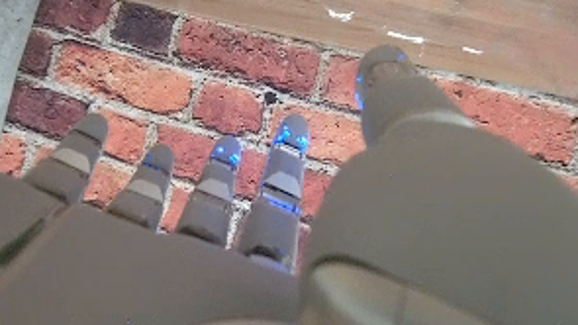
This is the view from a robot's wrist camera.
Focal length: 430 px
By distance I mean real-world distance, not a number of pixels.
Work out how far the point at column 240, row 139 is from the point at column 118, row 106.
Approximately 0.170 m.

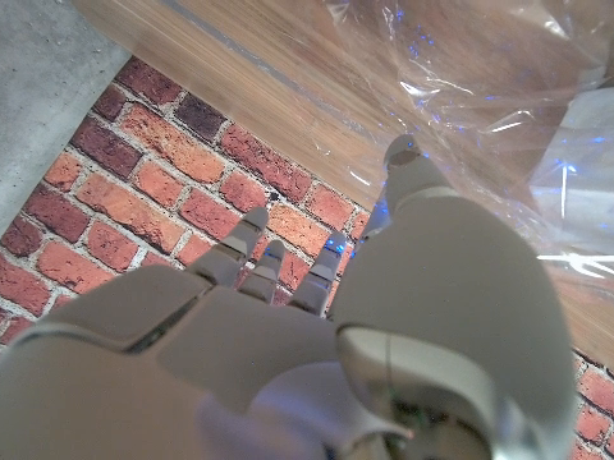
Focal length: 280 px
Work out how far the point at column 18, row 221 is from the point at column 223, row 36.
Approximately 0.513 m.

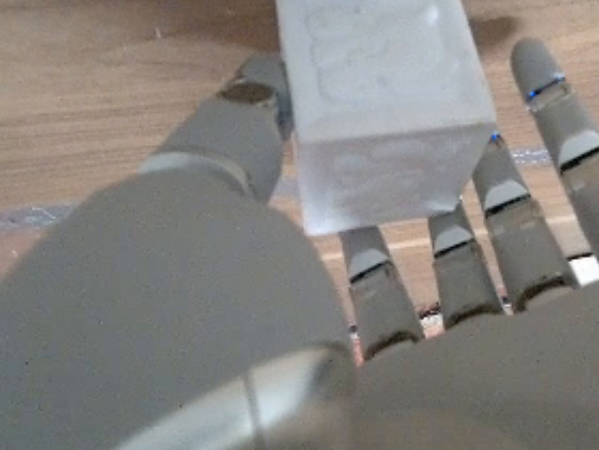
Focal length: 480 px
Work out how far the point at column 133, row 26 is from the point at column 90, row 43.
Approximately 0.014 m.

